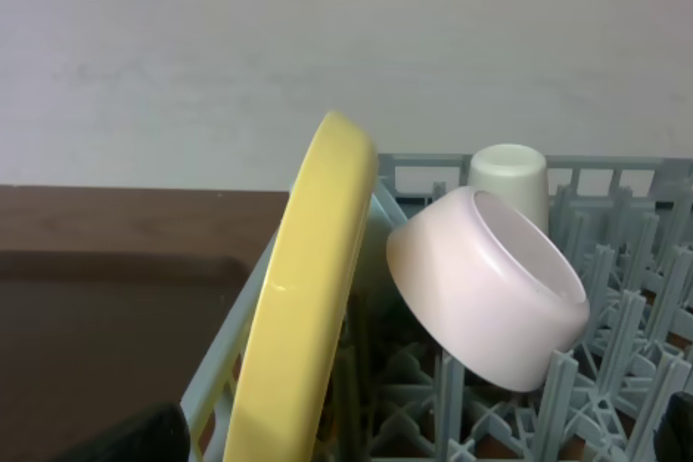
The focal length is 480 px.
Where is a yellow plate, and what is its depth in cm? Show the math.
Location: (305, 288)
Edges: (253, 315), (338, 335)
Span in the image = √((338 - 253)² + (335 - 315)²) = 87 px
True span ≈ 2.4 cm
Distance = focal length · true span / span in the image = 480 · 2.4 / 87 = 13.2 cm
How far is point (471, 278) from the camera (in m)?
0.22
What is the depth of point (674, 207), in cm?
45.9
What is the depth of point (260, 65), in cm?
54.4
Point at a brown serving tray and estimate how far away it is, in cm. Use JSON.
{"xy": [83, 329], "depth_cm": 37.4}
